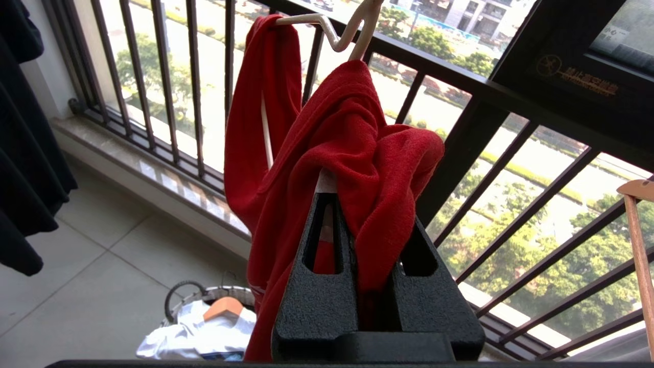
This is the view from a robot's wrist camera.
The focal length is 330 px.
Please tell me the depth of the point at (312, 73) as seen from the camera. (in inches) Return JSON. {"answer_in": 32.1}
